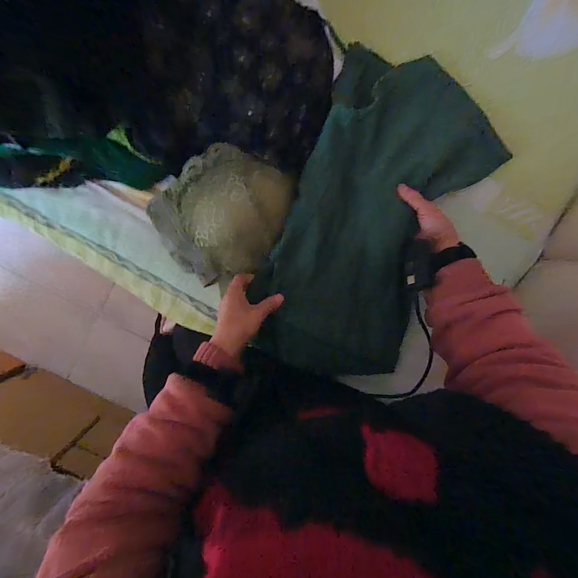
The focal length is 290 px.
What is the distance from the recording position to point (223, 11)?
32.6cm

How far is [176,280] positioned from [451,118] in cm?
47.2

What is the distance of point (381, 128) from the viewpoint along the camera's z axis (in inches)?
15.73

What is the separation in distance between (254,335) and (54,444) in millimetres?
913

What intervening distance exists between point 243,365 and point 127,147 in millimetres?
320

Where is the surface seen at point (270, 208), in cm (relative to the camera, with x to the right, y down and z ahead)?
(-2.5, -10.7, 38.3)

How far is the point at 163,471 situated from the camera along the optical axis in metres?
0.27

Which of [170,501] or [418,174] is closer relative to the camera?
[170,501]

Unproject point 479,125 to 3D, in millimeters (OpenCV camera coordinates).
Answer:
(273, -234, 413)

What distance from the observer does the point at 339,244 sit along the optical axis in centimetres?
43.1

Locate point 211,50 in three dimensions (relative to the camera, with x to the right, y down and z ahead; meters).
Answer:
(-0.091, -0.280, 0.338)

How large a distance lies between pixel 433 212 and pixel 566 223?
0.25 metres

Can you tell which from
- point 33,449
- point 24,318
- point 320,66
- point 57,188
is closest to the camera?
point 320,66

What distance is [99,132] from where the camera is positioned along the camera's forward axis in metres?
0.35

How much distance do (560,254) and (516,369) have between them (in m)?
0.33

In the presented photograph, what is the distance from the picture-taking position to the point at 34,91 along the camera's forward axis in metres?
0.29

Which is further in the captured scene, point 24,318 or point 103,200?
point 24,318

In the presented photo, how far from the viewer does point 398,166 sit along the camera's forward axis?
15.95 inches

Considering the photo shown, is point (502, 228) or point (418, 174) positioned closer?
point (418, 174)

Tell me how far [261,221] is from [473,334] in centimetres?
28.7

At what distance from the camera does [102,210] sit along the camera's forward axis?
0.44 metres

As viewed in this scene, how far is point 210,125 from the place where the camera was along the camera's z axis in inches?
14.97

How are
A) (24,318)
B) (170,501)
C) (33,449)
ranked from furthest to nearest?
(24,318), (33,449), (170,501)
